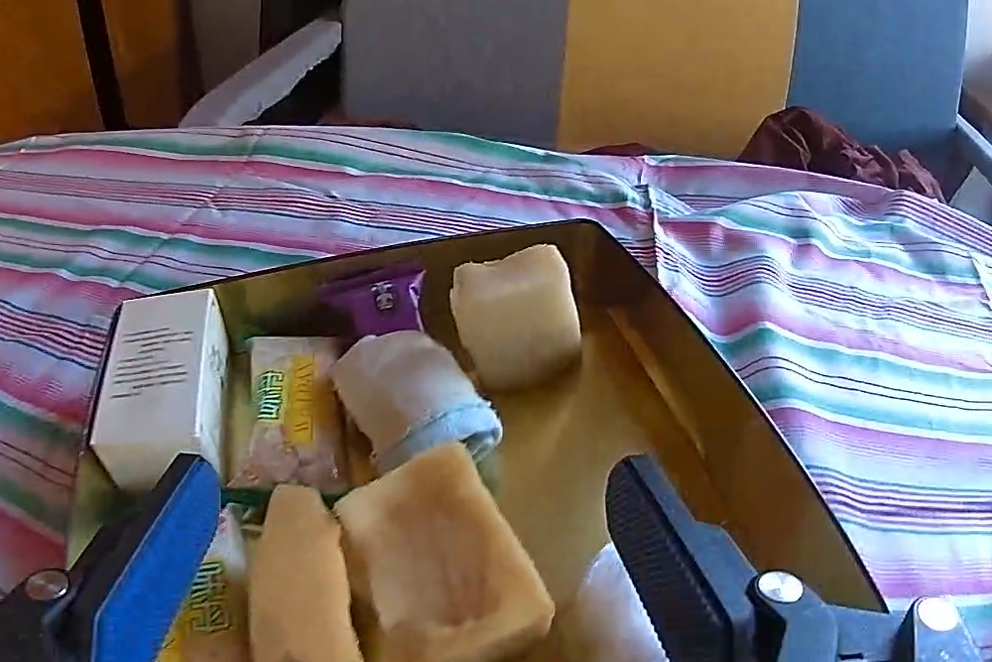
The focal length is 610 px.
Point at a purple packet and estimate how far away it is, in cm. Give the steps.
Position in the image: (377, 301)
Edges: (335, 307), (419, 296)
Span in pixels = √((419 - 335)² + (307 - 296)²) = 85 px
Actual span ≈ 4.6 cm
Depth = focal length × actual span / span in pixels = 610 × 4.6 / 85 = 33.0 cm
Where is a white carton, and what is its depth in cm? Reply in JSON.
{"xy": [163, 386], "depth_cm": 25.0}
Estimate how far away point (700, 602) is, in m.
0.072
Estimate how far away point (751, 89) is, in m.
0.826
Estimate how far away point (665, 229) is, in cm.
42.0
